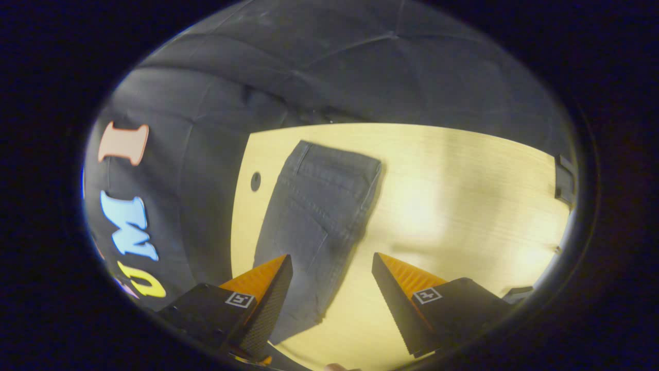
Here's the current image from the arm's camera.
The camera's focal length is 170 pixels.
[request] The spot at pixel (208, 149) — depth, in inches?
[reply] 17.3 in
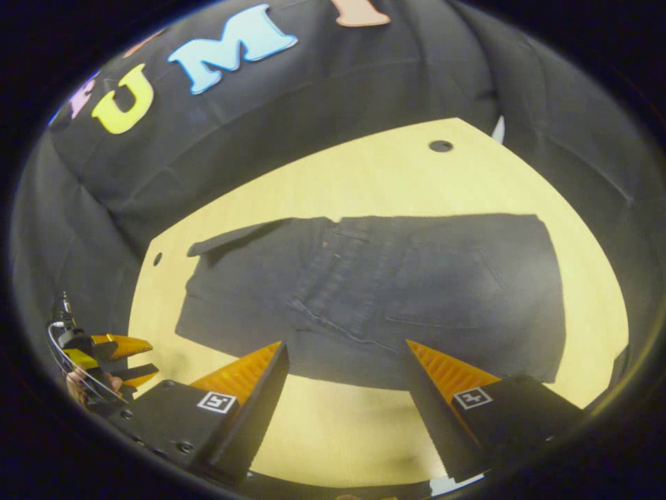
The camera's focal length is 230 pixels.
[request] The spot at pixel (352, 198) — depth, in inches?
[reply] 14.1 in
